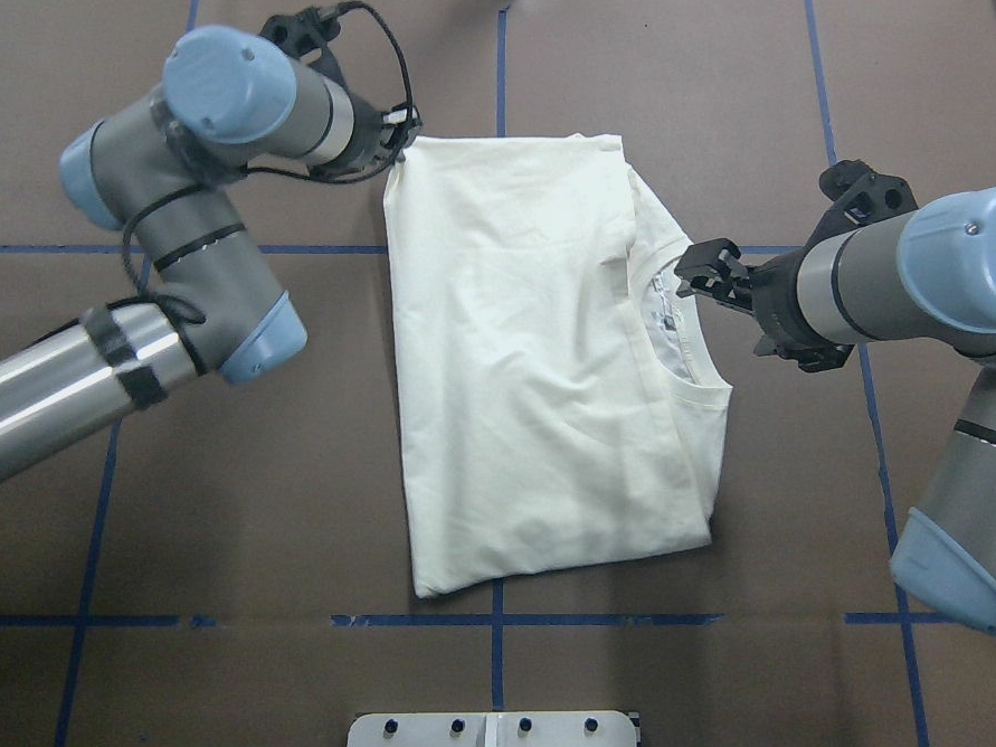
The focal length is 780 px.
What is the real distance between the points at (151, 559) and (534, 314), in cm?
46.1
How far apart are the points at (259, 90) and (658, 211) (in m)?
0.52
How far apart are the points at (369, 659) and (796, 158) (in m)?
0.74
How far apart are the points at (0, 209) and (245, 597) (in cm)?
54.5
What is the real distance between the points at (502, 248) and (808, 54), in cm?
48.2
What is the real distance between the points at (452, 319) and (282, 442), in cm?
22.0
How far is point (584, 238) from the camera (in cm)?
89.8
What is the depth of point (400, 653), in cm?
74.3
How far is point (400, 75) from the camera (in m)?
0.98
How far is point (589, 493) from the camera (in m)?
0.79
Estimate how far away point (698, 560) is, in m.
0.78
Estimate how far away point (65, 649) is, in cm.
74.0
